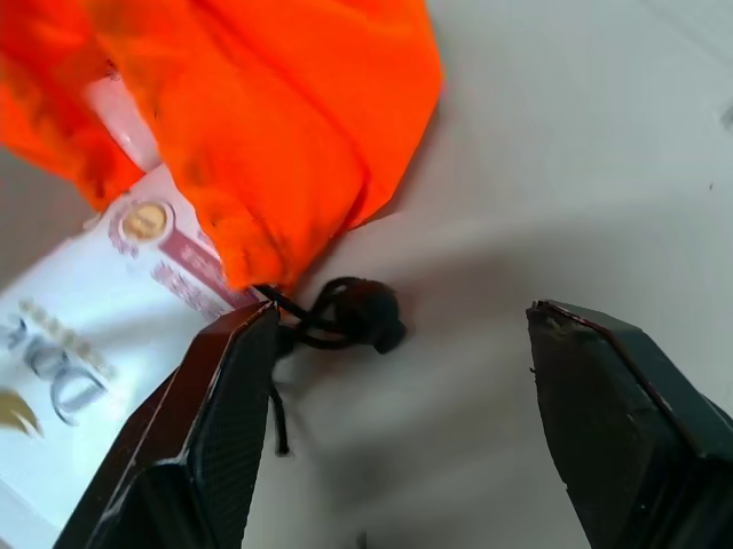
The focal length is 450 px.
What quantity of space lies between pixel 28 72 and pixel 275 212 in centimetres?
8.0

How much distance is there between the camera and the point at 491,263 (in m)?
0.13

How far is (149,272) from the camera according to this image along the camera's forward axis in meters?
0.12

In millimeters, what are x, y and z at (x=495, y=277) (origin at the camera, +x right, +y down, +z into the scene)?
(39, 1, 132)

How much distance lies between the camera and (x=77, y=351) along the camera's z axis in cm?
11.1

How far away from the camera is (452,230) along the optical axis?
0.14 meters

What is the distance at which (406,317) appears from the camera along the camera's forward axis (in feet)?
0.41

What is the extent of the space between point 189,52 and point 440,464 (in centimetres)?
12.8

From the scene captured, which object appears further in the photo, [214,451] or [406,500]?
[406,500]

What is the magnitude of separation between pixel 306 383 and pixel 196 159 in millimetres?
65

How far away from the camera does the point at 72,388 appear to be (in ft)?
0.36

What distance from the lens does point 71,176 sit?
12.9 cm

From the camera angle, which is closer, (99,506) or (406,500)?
(99,506)

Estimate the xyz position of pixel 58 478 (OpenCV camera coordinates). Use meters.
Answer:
(-0.072, 0.049, 0.106)

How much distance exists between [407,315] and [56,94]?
4.66 inches

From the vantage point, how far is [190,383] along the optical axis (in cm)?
6.8

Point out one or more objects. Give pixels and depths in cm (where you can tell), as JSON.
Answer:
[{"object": "orange fabric", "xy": [265, 125], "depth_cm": 12.3}, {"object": "black cord knot", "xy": [351, 310]}]
